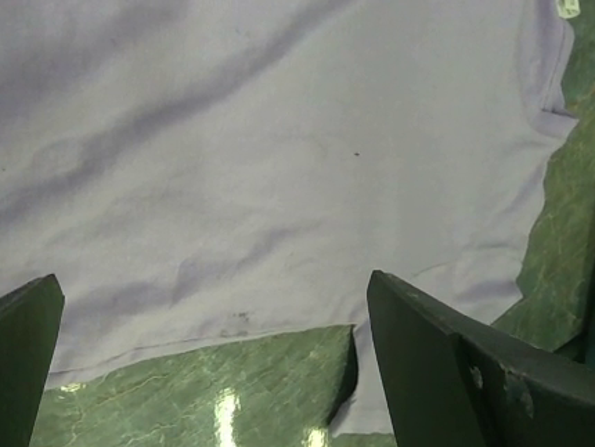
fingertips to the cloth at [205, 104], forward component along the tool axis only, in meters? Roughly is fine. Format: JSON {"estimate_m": 0.13}
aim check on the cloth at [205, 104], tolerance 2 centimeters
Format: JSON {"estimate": false}
